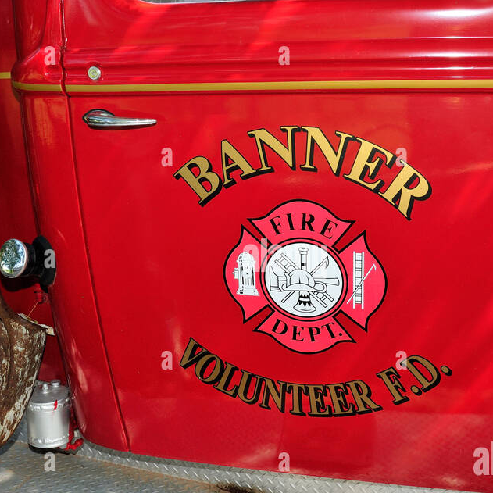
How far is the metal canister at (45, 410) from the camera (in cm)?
191.4
